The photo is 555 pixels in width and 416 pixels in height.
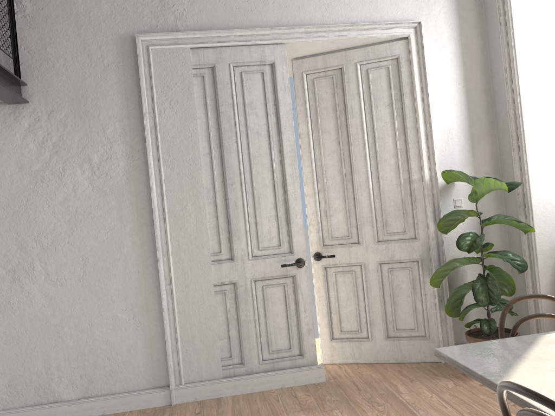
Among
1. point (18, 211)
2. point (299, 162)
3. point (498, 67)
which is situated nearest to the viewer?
point (18, 211)

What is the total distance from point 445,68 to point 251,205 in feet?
6.76

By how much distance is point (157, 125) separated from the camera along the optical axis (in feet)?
12.5

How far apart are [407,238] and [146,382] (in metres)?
2.47

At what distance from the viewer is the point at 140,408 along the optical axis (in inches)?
147

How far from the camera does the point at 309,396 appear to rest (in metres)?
3.66

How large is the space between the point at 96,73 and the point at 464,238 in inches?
123

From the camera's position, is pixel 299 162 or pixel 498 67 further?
pixel 299 162

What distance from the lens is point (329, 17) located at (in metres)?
4.04

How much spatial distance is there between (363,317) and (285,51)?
2414 mm

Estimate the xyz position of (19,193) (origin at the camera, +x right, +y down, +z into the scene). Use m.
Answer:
(-1.97, -0.14, 3.68)

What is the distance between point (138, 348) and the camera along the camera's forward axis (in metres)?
3.77

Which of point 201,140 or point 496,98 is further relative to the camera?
point 496,98

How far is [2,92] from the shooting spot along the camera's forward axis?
336 centimetres

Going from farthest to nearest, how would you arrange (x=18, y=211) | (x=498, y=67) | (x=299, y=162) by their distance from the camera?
(x=299, y=162) → (x=498, y=67) → (x=18, y=211)

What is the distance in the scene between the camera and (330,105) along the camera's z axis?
14.3ft

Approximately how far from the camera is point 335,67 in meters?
4.31

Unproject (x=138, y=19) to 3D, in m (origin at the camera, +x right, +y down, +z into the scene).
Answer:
(-1.11, -1.53, 3.83)

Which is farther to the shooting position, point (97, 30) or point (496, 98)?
point (496, 98)

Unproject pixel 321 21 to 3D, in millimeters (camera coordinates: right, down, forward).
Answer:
(370, -1595, 4028)

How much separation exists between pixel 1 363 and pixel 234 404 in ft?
5.87

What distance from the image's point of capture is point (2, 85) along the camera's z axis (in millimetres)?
3234

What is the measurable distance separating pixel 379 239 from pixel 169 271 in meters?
1.83
